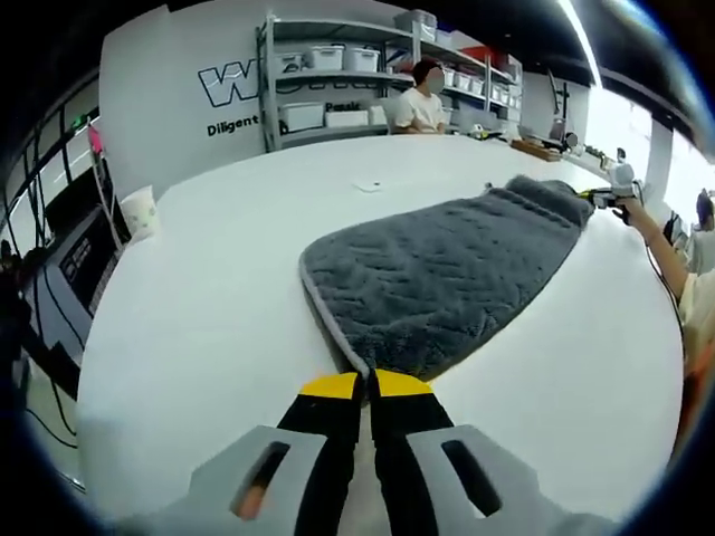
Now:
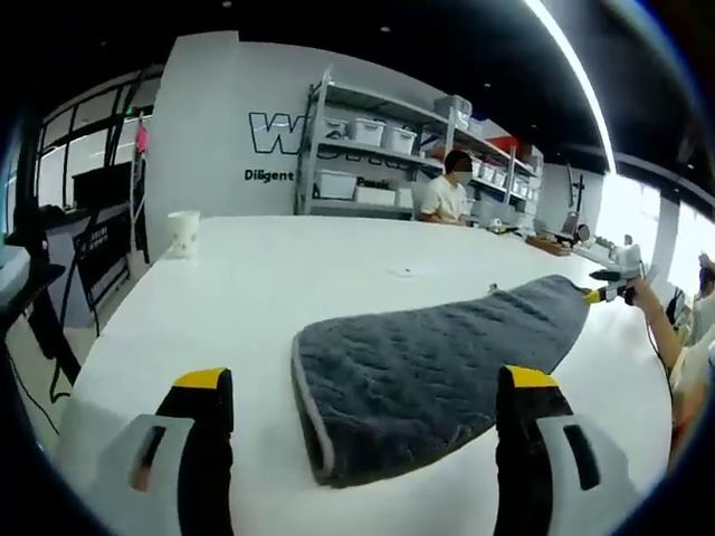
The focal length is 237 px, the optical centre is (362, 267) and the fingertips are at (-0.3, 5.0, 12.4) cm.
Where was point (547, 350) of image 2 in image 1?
[554, 243]
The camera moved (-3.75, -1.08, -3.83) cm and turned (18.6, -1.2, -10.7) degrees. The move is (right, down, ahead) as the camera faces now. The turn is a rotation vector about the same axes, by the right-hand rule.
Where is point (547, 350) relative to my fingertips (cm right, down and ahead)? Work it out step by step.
Same point in image 1: (554, 243)
Lens distortion: too large to triangulate
Depth: about 21.7 cm
Right of the camera: about 23.5 cm
Down from the camera: about 10.5 cm
From the fingertips = (right, down, depth) - fingertips = (23.5, 10.5, 21.7) - (-0.3, 5.0, 12.4) = (23.8, 5.5, 9.3) cm
Between the fingers? no
